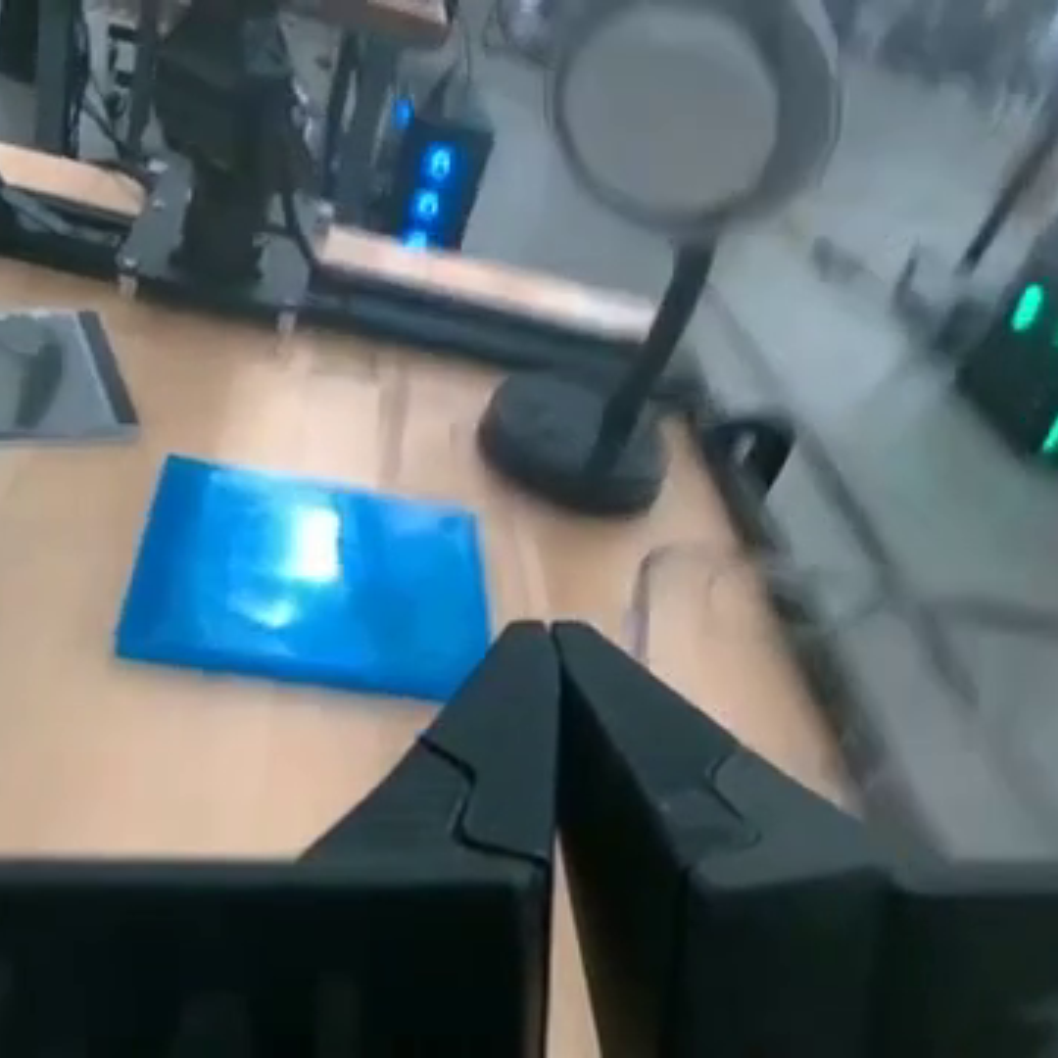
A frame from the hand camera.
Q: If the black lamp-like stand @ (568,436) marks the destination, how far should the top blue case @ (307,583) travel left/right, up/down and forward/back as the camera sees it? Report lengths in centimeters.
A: 14.5 centimeters right, then 8.5 centimeters up, then 14.5 centimeters forward
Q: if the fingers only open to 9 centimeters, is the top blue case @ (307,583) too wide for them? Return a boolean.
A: true
